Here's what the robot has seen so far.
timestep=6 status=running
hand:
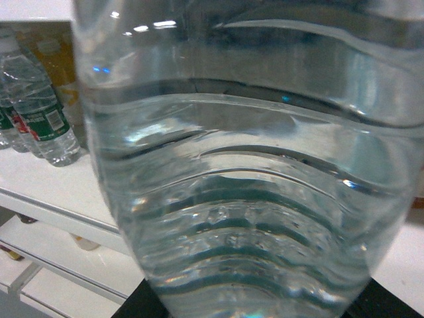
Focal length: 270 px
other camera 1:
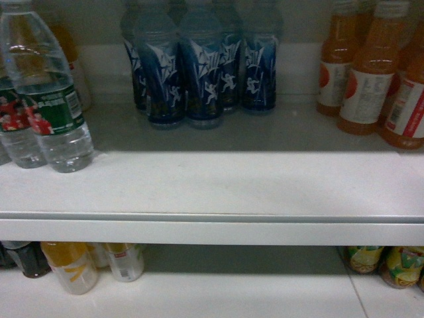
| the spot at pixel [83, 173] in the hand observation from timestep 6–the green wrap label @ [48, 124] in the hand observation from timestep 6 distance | 10 cm. |
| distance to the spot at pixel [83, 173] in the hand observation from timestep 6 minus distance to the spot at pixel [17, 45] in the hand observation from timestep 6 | 9 cm. |
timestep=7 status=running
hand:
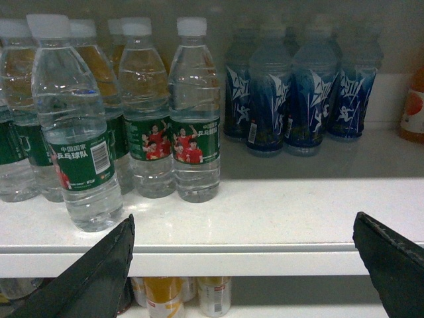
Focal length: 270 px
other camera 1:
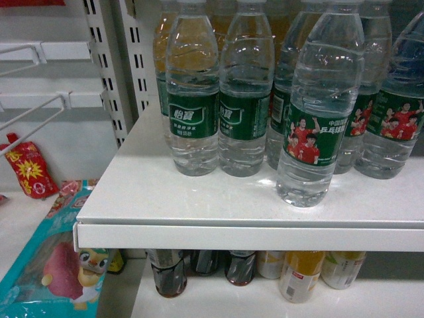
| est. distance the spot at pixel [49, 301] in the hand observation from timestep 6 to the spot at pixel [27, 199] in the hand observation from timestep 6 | 58 cm. |
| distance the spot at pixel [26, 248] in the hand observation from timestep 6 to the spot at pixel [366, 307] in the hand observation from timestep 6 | 87 cm. |
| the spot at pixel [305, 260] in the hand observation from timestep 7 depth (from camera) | 29 cm. |
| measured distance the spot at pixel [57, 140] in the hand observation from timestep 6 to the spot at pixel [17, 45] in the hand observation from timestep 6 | 15 cm. |
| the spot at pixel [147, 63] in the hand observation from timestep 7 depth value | 30 cm. |
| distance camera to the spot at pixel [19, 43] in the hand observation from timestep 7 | 28 cm. |
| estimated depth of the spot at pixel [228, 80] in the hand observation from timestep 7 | 49 cm. |
